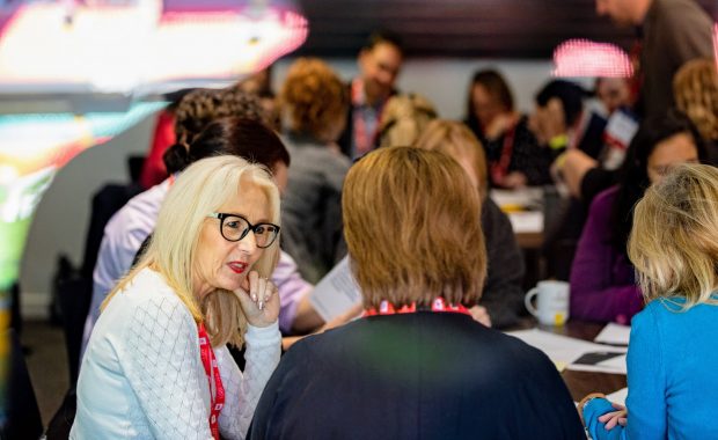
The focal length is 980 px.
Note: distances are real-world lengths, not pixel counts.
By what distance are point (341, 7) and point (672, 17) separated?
4.33 meters

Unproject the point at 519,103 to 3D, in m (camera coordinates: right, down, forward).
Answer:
(1.26, -0.91, 7.67)

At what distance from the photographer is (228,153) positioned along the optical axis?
2373mm

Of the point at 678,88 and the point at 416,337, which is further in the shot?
the point at 678,88

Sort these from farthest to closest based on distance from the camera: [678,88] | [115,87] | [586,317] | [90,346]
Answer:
[115,87] → [678,88] → [586,317] → [90,346]

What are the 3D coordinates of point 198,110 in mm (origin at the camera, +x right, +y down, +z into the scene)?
(-470, -321, 2869)

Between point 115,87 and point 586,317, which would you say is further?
point 115,87

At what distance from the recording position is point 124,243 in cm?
267

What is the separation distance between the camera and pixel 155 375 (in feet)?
5.46

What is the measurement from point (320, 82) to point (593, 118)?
2080mm

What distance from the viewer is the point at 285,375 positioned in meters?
1.50

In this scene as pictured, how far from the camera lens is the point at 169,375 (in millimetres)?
1669

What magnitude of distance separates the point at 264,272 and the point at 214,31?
243 inches

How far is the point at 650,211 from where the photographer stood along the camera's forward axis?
163 centimetres

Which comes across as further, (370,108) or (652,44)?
(370,108)

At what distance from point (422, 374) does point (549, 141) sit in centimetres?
409

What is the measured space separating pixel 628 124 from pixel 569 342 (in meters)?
1.72

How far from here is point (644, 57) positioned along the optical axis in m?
4.20

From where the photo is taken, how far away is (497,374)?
1434 millimetres

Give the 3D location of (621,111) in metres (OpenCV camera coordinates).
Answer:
(1.08, -0.45, 4.04)

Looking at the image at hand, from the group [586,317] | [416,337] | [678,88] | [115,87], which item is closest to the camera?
[416,337]

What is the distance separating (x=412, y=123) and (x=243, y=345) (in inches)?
72.4

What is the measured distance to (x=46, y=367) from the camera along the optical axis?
504cm
